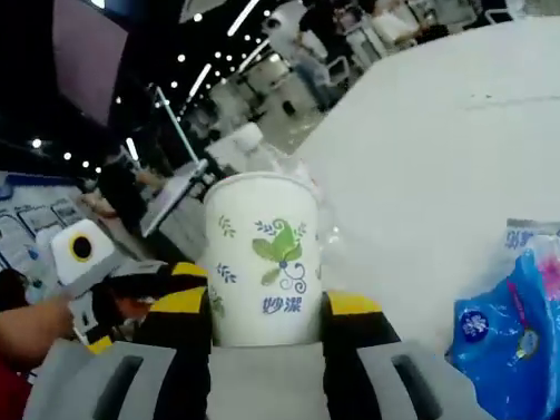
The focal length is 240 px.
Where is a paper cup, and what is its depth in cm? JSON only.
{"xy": [261, 257], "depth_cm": 9.4}
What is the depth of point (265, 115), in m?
4.936
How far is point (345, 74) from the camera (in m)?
2.517
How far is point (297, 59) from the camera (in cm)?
284.1
